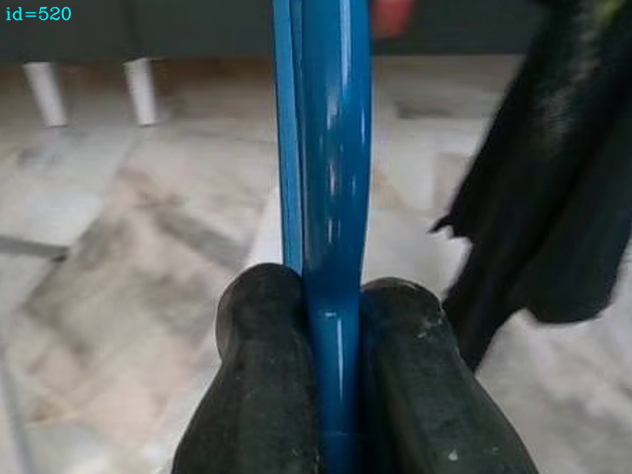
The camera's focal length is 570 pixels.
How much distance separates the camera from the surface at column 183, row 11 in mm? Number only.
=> 948
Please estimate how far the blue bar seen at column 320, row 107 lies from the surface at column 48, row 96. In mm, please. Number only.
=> 1219
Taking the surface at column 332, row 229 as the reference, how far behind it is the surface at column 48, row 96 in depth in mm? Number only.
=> 1057
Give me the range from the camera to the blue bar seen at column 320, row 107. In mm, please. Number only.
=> 75
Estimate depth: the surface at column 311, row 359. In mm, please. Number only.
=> 75
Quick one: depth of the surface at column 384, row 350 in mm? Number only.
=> 72
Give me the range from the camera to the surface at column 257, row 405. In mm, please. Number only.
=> 61
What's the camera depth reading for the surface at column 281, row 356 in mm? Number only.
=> 71
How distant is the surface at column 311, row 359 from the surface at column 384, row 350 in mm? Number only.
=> 10
